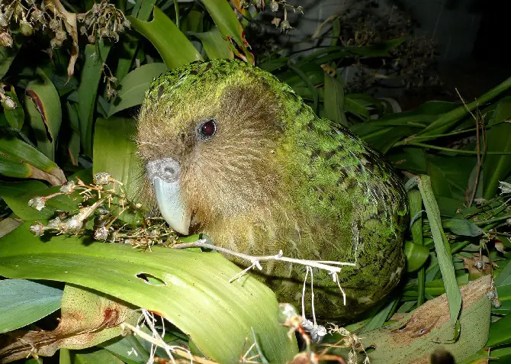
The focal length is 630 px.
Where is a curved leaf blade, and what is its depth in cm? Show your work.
Location: (44, 113)
Endpoints: (38, 69), (50, 159)
Size in pixels = √((50 − 38)² + (159 − 69)²) = 91 px
True size ≈ 7.1 cm
Distance from the camera = focal length × true size / size in pixels = 630 × 7.1 / 91 = 49.2 cm
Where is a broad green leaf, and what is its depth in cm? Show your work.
Location: (441, 246)
Endpoints: (422, 175), (453, 324)
Size in pixels = √((453 − 422)² + (324 − 175)²) = 152 px
True size ≈ 10.8 cm
Distance from the camera = focal length × true size / size in pixels = 630 × 10.8 / 152 = 44.8 cm
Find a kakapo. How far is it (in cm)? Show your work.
Location: (272, 181)
Endpoints: (149, 89), (398, 277)
Size in pixels = √((398 − 149)² + (277 − 89)²) = 312 px
True size ≈ 20.6 cm
Distance from the camera = focal length × true size / size in pixels = 630 × 20.6 / 312 = 41.6 cm
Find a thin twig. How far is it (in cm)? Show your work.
Location: (267, 257)
Endpoints: (174, 245), (355, 265)
Size in pixels = √((355 − 174)² + (265 − 245)²) = 182 px
True size ≈ 9.5 cm
Distance from the camera = focal length × true size / size in pixels = 630 × 9.5 / 182 = 32.9 cm
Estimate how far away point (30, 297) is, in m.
0.379
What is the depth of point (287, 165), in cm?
41.4
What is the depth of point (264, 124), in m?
0.406
